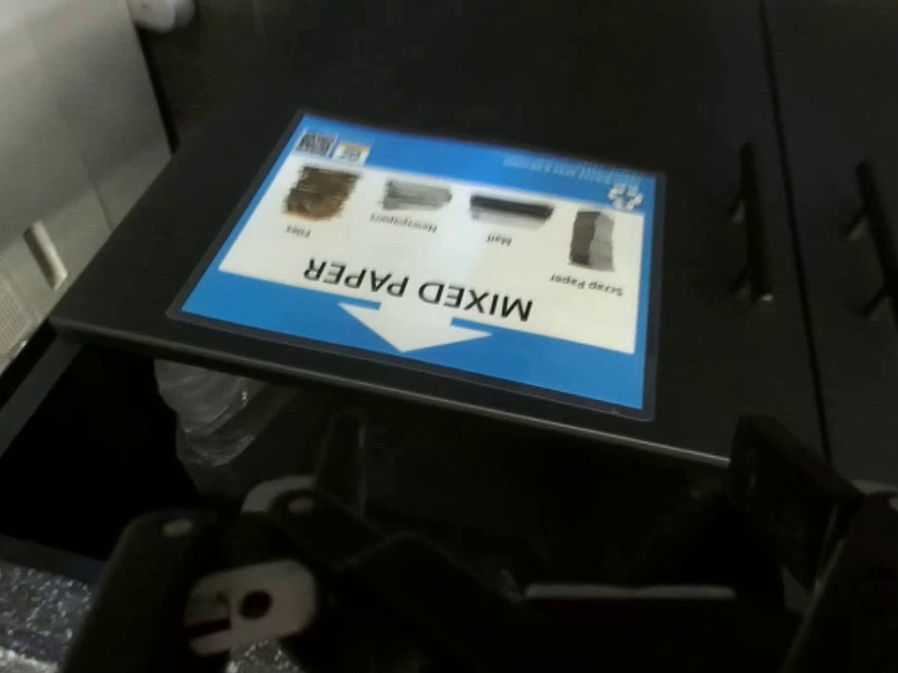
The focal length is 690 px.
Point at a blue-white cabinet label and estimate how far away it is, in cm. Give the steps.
Location: (441, 266)
Edge pixels: (242, 203), (651, 298)
Apparent size = sqrt((651 - 242)^2 + (298 - 203)^2) = 420 px
True size ≈ 28.3 cm
Distance from the camera = focal length * true size / apparent size = 690 * 28.3 / 420 = 46.5 cm
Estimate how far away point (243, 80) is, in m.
0.586
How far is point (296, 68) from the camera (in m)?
0.600
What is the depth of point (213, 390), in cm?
48.8
